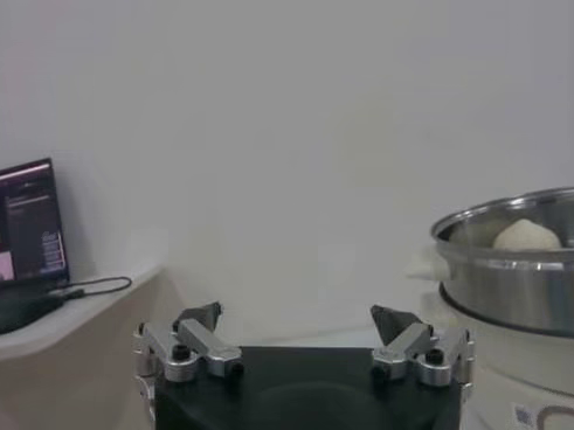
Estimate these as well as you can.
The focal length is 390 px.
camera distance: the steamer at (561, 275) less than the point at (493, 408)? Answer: Yep
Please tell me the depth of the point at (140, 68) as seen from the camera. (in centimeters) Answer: 76.9 centimeters
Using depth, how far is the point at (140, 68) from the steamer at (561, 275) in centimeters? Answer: 77.2 centimeters
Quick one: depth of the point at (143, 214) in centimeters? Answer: 79.7 centimeters
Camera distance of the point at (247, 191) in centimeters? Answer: 76.1 centimeters
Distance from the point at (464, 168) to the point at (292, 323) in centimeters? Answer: 43.8 centimeters
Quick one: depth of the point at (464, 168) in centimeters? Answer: 69.7 centimeters
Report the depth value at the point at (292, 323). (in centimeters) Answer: 77.3 centimeters
